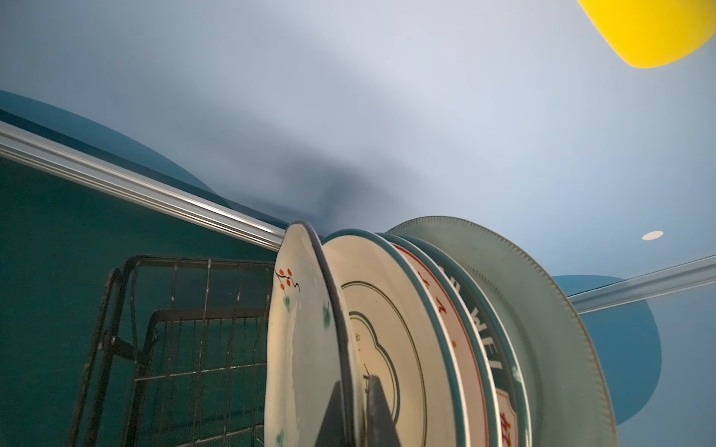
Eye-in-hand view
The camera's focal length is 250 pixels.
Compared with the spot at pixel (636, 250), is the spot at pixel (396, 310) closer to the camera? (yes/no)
yes
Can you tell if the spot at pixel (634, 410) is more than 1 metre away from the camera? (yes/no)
no
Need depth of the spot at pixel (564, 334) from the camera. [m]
0.127
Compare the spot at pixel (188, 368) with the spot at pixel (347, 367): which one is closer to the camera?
spot at pixel (347, 367)
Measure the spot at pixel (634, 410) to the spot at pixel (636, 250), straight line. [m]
0.323
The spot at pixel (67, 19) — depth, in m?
0.232
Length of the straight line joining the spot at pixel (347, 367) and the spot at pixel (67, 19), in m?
0.382
